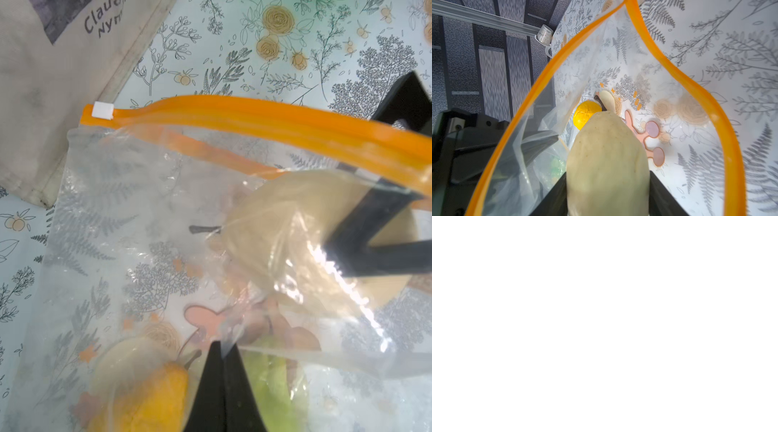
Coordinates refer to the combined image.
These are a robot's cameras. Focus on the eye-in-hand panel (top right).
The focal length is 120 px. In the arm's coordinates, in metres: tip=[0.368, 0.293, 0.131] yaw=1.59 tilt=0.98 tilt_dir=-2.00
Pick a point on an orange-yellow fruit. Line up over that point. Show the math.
Orange-yellow fruit: at (585, 113)
Where the gripper would land: (677, 143)
Error right in the picture ≈ -0.152 m
Error up in the picture ≈ 0.026 m
Picture right, in the arm's axes = (cos(yaw), sin(yaw)) = (cos(1.59), sin(1.59)) = (-0.019, 1.000)
Picture up, in the arm's axes = (-sin(yaw), cos(yaw)) = (-1.000, -0.019)
Move = error right × picture right + error up × picture up = -0.152 × (-0.019, 1.000) + 0.026 × (-1.000, -0.019) = (-0.023, -0.152) m
Target = tip + move = (0.368, 0.293) + (-0.023, -0.152) = (0.345, 0.141) m
Length of the move = √((-0.023)² + (-0.152)²) = 0.154 m
Lined up before the move (within 0.02 m)? 0.154 ≥ 0.02, so no
